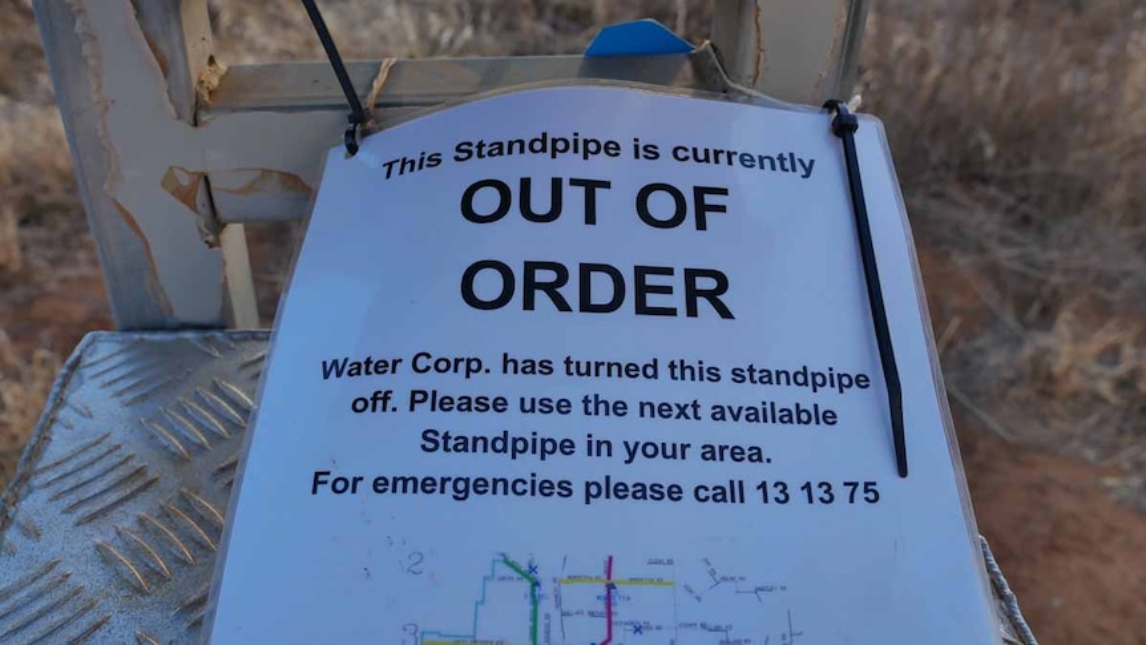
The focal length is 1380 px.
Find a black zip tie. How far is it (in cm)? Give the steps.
Position in the image: (872, 275)
Opposite edges: (838, 100), (904, 475)
Size in pixels = √((904 − 838)² + (475 − 100)²) = 381 px
True size ≈ 12.5 cm
Depth = focal length × true size ÷ size in pixels = 1380 × 12.5 ÷ 381 = 45.3 cm
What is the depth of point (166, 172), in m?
0.563
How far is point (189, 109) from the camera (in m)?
0.554
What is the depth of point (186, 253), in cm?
58.5
